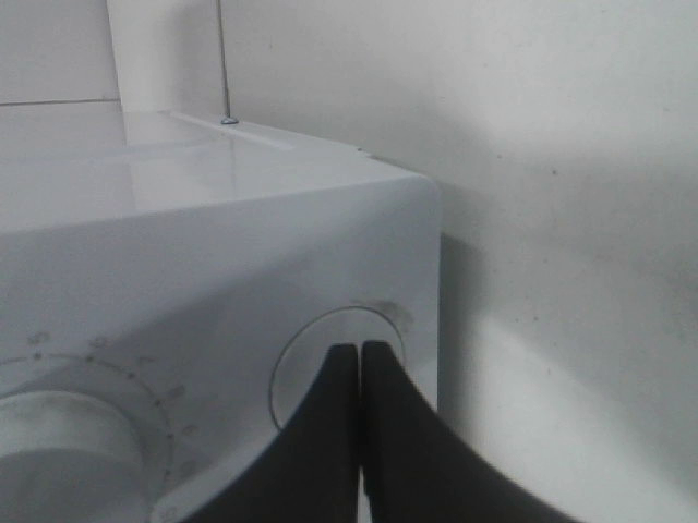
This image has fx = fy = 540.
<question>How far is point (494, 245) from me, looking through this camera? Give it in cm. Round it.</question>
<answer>14cm</answer>
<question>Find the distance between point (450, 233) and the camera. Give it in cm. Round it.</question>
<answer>15cm</answer>
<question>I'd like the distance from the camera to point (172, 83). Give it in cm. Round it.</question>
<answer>44cm</answer>
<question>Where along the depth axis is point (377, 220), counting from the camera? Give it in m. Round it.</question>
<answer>0.12m</answer>
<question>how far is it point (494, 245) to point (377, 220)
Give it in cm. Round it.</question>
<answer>4cm</answer>
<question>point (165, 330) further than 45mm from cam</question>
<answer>yep</answer>
